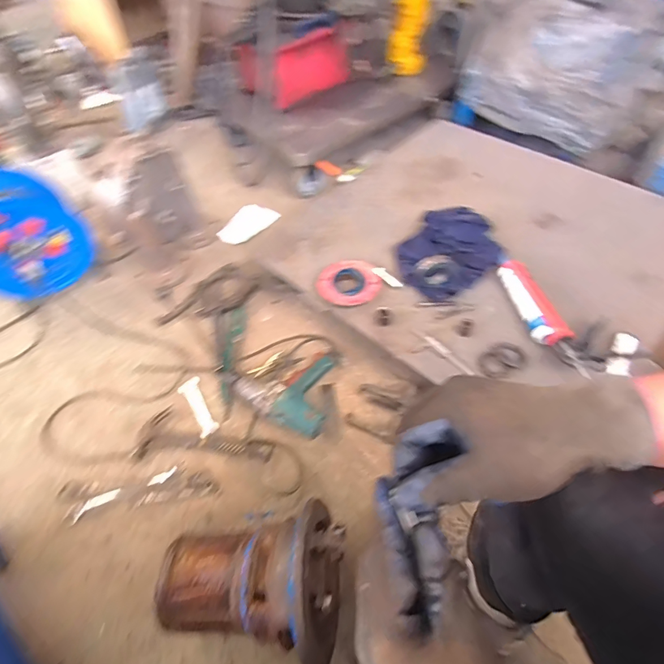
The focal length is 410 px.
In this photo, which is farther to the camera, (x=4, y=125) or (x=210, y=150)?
(x=210, y=150)

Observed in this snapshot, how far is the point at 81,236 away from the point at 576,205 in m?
1.471

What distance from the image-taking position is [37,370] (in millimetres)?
1124

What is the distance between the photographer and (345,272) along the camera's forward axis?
1071 mm

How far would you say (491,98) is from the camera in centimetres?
144.3

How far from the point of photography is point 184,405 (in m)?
0.990

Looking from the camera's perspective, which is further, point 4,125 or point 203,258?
point 4,125

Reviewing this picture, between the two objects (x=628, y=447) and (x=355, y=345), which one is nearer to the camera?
(x=628, y=447)

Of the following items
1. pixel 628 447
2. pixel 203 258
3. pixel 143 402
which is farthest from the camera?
pixel 203 258

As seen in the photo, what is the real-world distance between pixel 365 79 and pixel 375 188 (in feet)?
1.598

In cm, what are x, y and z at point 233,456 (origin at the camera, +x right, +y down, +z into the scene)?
(-21.7, 27.4, 89.2)

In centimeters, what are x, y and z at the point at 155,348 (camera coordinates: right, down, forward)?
(-48.1, 4.5, 110.4)

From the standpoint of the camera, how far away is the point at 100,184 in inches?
40.95

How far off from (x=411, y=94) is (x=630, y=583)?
1.676 meters

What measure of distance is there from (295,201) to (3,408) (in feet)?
3.560

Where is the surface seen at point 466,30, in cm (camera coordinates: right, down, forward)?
(50.0, -111.9, 150.5)

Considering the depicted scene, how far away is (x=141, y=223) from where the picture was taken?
3.704 feet

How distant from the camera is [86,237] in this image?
1172 mm

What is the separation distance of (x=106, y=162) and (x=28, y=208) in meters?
0.244

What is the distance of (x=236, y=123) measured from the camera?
4.984 ft

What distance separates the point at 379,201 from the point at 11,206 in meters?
1.016

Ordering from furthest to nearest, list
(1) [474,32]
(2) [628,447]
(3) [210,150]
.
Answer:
(3) [210,150], (1) [474,32], (2) [628,447]

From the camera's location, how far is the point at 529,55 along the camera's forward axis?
124.6 cm
